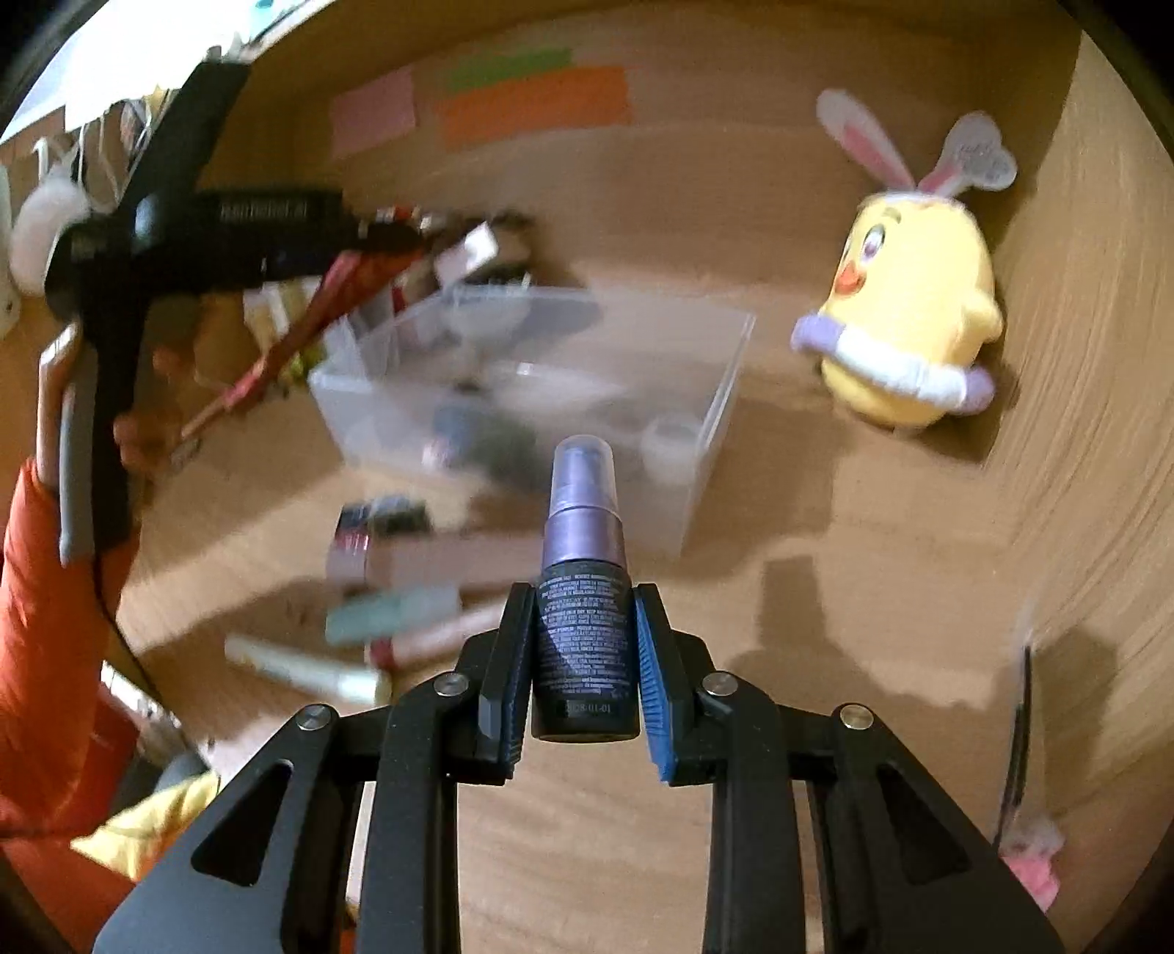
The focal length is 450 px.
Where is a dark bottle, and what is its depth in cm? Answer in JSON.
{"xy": [585, 654], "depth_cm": 9.5}
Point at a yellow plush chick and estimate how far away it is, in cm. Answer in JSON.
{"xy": [915, 282], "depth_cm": 20.0}
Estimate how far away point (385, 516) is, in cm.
23.2
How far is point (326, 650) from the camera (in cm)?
19.5
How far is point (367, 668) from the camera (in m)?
0.175
